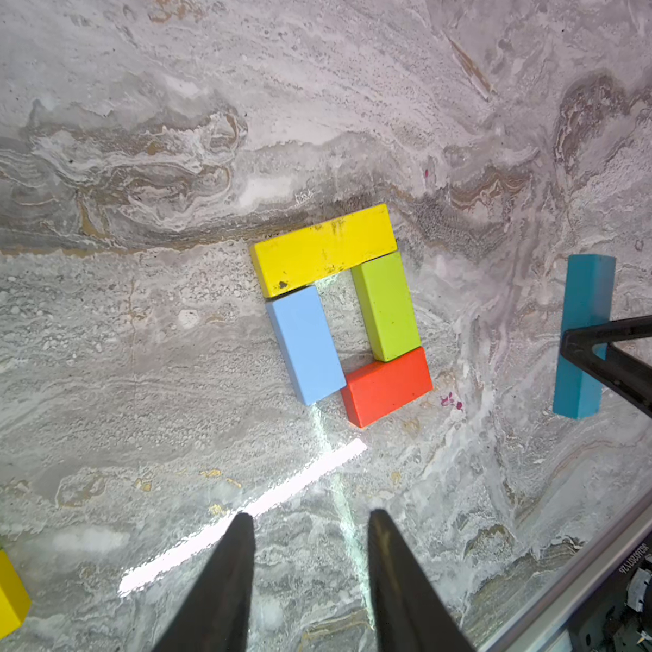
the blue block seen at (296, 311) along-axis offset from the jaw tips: 125 millimetres.
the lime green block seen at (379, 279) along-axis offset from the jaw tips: 152 millimetres.
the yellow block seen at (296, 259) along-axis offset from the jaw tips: 137 millimetres.
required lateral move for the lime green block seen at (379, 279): Right.
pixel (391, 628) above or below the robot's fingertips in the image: Below.
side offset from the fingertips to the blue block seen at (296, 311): 9 millimetres to the left.
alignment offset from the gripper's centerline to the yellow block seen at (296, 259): 9 millimetres to the left, then 23 millimetres up.
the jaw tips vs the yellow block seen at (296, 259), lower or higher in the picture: Lower.
